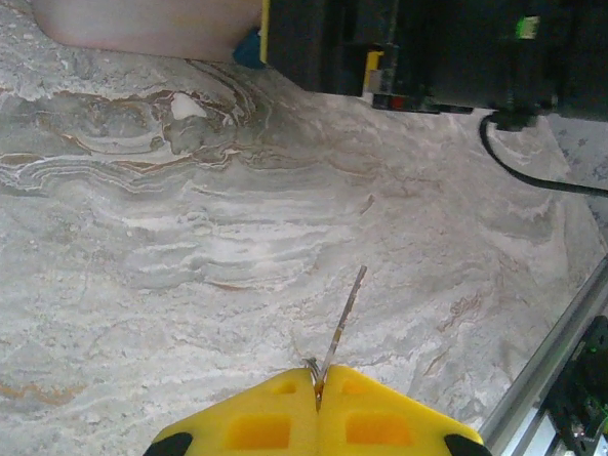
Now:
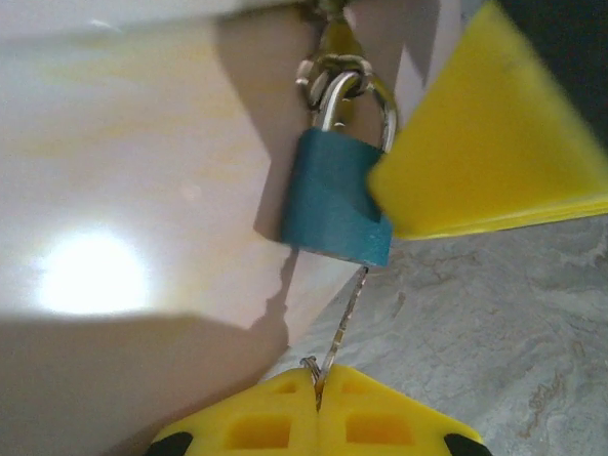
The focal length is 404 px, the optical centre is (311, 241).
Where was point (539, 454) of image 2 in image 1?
[447, 345]
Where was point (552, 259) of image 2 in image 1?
[501, 205]
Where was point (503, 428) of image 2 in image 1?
[426, 321]
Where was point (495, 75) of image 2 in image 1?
out of view
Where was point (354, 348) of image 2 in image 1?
[324, 229]
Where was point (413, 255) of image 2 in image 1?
[388, 167]
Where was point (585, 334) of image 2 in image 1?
[509, 271]
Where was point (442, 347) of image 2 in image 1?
[394, 248]
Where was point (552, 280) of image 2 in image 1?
[496, 222]
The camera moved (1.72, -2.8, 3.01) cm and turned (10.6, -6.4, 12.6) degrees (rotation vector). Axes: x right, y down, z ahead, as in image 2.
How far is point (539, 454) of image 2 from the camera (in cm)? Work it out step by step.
Match in image 1: (447, 345)
Lens distortion: small
With the camera's turn undone = (447, 345) rotated by (-10.6, 6.4, -12.6) degrees = (541, 394)
Parallax in y = 394 − 454 = -60 px
Pixels from centre = 394 − 241 = 153 px
Depth = (focal length × move down − pixels from centre × move ahead) / parallax = (404 × (-2.8) − 153 × 3.01) / (-60) = (-1131.2 − 460.53) / (-60) = -1591.73 / (-60) = 26.5 cm
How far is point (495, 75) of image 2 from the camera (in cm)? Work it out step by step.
Match in image 1: out of view, so can't triangulate
Depth ≈ 6.0 cm
